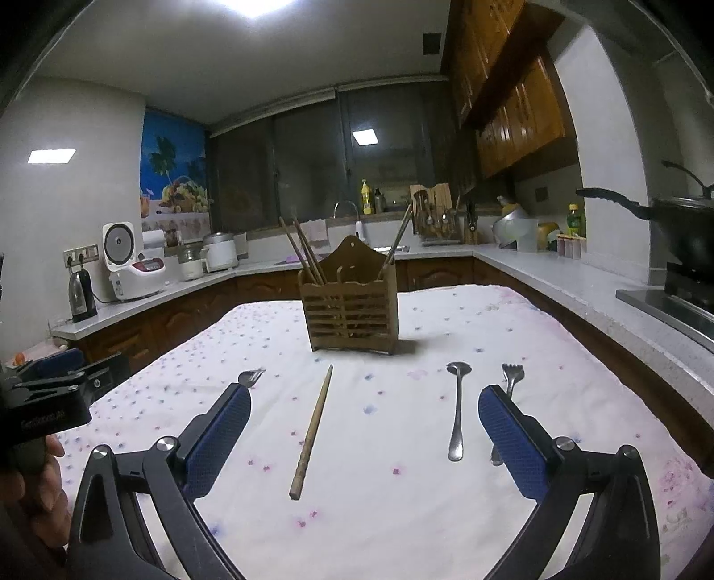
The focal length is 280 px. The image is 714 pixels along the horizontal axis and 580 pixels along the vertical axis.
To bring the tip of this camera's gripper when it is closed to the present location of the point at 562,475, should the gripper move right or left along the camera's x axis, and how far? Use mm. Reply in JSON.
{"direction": "right", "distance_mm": 52}

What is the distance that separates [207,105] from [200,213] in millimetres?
1019

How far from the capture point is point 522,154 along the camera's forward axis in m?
1.00

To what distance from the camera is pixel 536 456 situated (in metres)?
0.06

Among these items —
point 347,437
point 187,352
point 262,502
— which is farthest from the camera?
point 187,352

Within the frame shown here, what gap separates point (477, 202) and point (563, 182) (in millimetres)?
831

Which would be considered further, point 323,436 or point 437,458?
point 323,436

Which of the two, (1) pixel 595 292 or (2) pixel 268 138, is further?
(2) pixel 268 138

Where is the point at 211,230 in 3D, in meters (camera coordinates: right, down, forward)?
(-1.447, -0.725, 2.273)

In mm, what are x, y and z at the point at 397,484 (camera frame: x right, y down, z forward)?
(28, 143, 186)

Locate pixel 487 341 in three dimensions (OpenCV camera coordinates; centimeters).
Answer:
(20.3, 5.7, 41.4)

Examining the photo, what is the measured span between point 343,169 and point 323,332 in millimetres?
1956

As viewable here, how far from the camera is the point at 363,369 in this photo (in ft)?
1.26

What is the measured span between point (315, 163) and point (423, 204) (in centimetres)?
103.1

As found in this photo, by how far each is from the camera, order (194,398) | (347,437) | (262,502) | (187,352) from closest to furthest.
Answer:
(262,502)
(347,437)
(194,398)
(187,352)

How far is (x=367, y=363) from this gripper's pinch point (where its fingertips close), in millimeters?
275

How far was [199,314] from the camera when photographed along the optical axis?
51.27 inches

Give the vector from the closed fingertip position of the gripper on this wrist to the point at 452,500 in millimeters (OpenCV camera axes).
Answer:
(66, 109, 31)

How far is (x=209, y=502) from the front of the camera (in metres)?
0.16

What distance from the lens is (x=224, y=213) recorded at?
7.485 ft

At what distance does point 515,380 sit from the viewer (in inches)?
11.53

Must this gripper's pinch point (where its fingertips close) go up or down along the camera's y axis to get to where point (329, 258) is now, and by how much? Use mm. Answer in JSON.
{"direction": "up", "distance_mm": 120}

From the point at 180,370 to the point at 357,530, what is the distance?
0.42m

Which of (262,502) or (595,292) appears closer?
(262,502)

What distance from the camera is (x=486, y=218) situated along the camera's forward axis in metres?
1.74

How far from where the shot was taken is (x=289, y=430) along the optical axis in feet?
0.86

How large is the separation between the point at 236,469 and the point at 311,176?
2280 mm
